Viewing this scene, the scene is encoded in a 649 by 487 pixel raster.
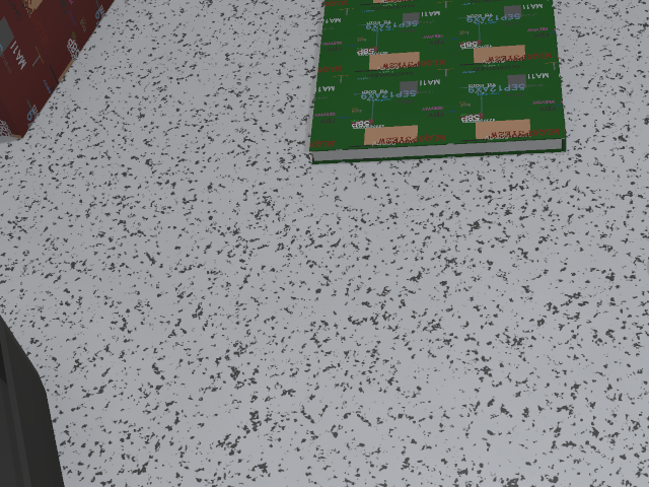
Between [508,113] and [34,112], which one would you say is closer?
[508,113]

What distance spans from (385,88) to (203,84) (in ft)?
0.439

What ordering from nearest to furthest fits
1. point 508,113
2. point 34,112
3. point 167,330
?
point 167,330, point 508,113, point 34,112

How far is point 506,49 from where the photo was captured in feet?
2.322

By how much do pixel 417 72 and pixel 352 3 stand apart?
9.0cm

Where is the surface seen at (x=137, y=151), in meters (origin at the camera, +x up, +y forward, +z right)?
(0.061, 0.716, -0.125)

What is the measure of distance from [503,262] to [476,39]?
18.1 cm

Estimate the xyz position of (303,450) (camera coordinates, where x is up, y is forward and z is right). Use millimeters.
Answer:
(-108, 556, -11)

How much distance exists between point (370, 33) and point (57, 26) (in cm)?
22.1

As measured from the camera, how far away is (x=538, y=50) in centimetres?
70.3

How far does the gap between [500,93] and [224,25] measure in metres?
0.222

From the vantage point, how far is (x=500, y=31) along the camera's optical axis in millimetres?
719

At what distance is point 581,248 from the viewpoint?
0.612m

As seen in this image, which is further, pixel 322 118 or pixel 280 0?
pixel 280 0

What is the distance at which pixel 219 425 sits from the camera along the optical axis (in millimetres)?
573

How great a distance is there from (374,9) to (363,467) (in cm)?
34.7

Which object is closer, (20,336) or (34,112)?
(20,336)

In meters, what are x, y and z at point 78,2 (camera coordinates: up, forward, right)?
(0.175, 0.778, -0.178)

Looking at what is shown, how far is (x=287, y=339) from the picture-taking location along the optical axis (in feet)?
1.976

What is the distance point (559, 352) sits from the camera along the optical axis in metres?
0.571

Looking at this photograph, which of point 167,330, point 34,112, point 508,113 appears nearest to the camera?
point 167,330

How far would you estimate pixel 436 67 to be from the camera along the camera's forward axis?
0.707 meters

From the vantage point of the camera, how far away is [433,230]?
0.636 metres
